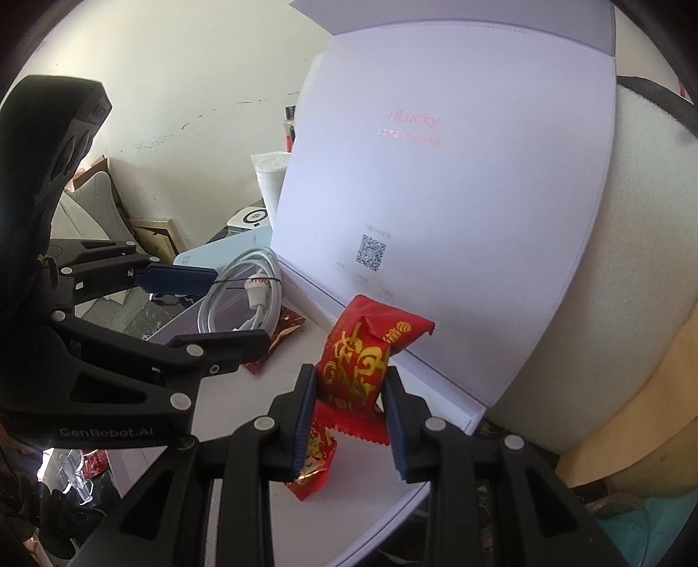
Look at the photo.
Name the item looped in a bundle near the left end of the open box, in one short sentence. It is a coiled white cable.
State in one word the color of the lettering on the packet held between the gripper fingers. Yellow
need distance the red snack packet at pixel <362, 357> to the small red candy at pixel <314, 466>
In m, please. 0.086 m
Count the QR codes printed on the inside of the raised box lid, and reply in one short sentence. There is one QR code on the lid.
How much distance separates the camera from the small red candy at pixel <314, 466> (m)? 0.140 m
